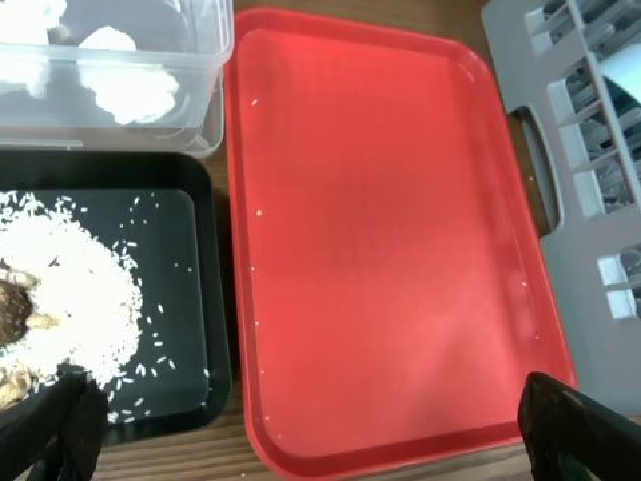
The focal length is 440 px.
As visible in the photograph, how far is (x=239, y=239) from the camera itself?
335mm

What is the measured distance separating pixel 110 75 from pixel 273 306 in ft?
0.631

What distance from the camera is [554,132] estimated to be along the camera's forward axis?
0.432 m

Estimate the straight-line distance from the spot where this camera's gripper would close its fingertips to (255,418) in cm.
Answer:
22.4

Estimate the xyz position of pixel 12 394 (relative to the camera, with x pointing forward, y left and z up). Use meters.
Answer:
(0.257, 0.187, -0.094)

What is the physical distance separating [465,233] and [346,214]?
0.123 meters

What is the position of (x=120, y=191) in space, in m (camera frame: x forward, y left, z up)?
(0.323, 0.151, 0.037)

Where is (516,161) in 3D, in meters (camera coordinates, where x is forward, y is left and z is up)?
(0.452, -0.203, 0.083)

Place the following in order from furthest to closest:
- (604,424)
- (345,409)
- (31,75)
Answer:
(345,409)
(31,75)
(604,424)

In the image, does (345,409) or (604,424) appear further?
(345,409)

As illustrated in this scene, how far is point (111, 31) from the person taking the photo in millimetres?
327

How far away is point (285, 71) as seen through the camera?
410mm

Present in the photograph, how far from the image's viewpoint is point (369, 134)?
41.8cm

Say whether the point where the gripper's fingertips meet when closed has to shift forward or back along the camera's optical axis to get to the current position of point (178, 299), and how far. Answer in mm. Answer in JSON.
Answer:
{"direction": "forward", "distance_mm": 217}

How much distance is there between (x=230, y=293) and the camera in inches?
12.81

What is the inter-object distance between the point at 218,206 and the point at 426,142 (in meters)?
0.222

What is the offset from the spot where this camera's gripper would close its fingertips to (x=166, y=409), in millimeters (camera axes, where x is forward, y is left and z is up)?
(193, 101, -80)

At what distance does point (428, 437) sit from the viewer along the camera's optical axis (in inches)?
13.40

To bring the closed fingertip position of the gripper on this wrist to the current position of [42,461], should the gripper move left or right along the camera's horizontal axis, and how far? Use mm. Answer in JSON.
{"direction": "left", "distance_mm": 48}

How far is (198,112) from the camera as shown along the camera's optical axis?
333 mm

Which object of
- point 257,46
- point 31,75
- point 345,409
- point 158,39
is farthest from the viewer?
point 257,46

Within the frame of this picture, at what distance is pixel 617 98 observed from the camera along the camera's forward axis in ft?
1.427

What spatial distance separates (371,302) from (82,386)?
0.956ft

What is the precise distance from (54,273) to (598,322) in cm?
44.4

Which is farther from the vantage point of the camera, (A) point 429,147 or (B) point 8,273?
(A) point 429,147

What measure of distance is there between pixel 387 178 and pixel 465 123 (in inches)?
4.97
